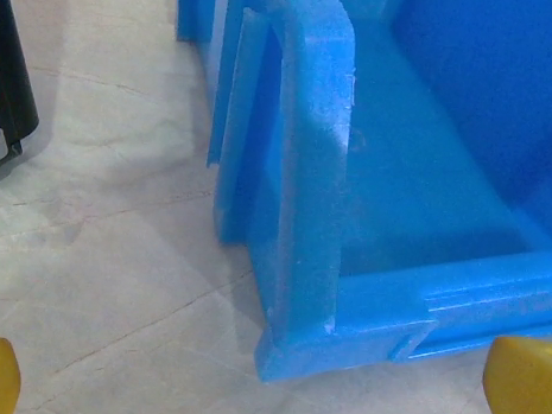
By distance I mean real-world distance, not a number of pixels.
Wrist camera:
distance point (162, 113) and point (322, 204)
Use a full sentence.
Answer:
The direct distance between point (162, 113) and point (322, 204) works out to 14.7 cm.
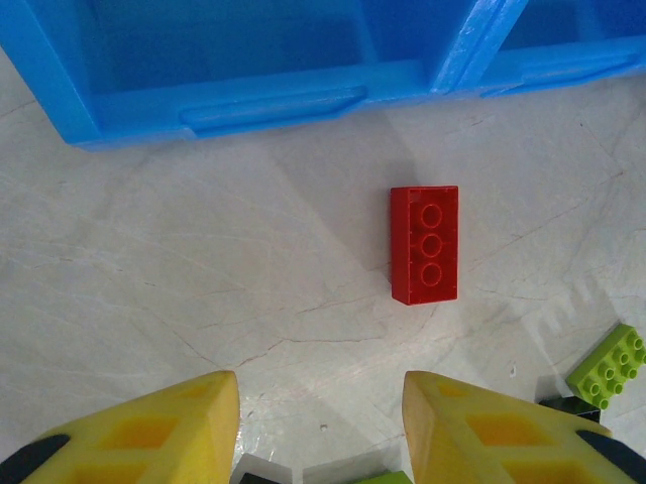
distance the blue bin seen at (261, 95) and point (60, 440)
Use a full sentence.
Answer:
The direct distance between the blue bin seen at (261, 95) and point (60, 440) works out to 12.6 cm.
